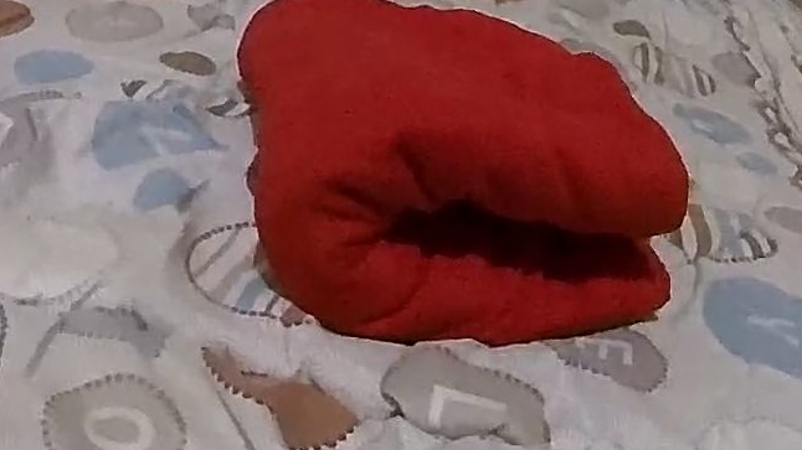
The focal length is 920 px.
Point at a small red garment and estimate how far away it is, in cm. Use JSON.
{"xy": [450, 171], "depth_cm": 33.2}
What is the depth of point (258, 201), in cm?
36.4
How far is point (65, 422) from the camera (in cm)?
30.2
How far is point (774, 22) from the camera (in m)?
0.831
